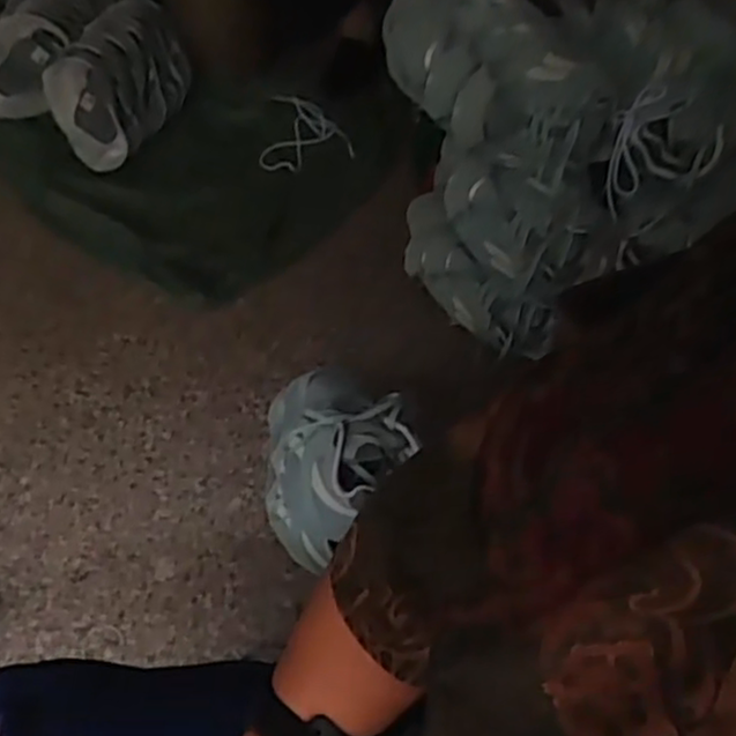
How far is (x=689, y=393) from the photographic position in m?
0.259

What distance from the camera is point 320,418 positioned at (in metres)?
0.886

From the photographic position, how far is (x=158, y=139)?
58.75 inches

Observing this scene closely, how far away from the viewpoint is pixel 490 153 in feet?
3.414

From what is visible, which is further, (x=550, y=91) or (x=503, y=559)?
(x=550, y=91)

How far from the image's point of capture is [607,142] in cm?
107.5

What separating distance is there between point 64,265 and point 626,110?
2.895 feet

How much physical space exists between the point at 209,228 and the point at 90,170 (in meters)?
0.262

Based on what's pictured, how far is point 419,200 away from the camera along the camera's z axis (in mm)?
1331

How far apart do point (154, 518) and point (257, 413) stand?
214 millimetres

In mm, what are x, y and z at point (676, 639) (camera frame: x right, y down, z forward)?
(93, 82, 246)

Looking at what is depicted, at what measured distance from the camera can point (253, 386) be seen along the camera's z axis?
1226mm

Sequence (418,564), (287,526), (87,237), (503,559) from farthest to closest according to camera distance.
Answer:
(87,237), (287,526), (418,564), (503,559)

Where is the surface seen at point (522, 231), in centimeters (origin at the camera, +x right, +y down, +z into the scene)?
(20.9, -18.3, 111.4)

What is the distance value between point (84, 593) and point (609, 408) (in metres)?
0.883

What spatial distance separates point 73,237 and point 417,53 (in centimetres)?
65.2

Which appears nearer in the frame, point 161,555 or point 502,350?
point 161,555

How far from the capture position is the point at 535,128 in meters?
1.024

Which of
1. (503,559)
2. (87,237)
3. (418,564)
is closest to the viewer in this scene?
(503,559)

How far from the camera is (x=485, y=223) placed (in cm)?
110.3

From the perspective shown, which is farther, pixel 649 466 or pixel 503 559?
pixel 503 559

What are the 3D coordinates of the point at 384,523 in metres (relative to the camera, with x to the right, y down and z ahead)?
(0.008, 0.078, 0.413)

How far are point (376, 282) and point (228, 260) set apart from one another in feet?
0.979
